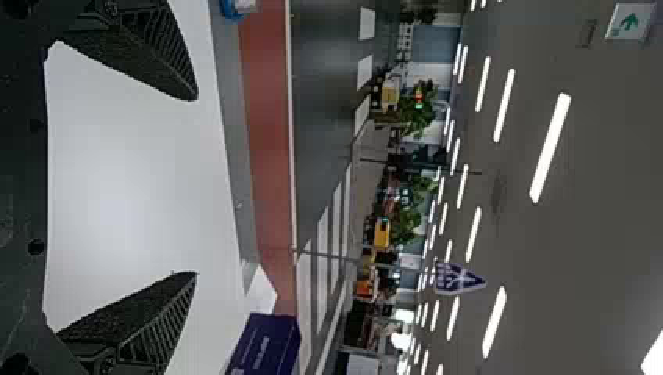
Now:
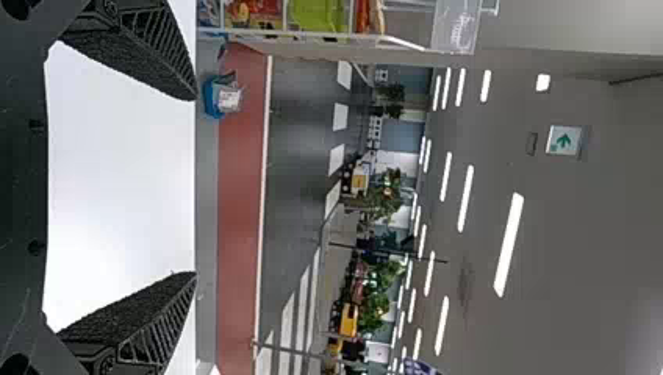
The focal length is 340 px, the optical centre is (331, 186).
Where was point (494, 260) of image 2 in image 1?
[532, 167]
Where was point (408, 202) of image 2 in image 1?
[441, 116]
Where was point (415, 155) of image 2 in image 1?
[449, 65]
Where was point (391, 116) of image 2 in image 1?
[423, 22]
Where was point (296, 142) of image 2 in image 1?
[321, 53]
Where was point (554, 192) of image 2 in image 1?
[608, 88]
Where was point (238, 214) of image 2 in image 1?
[267, 129]
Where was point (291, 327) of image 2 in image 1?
[327, 238]
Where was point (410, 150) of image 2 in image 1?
[443, 60]
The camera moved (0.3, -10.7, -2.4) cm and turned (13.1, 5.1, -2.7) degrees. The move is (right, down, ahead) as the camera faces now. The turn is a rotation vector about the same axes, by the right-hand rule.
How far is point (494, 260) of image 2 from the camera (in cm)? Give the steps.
In image 1: (532, 167)
Lens distortion: small
With the camera's turn undone = (532, 167) rotated by (-13.1, -5.1, 2.7) degrees = (495, 253)
Disparity in y = 253 - 260 = -7 px, too small to triangulate
Depth by eye: about 462.1 cm
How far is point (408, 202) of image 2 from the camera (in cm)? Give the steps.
In image 1: (441, 116)
Lens distortion: small
With the camera's turn undone = (441, 116) rotated by (-13.1, -5.1, 2.7) degrees = (408, 200)
Disparity in y = 200 - 202 = -2 px, too small to triangulate
Depth by eye: about 1192.4 cm
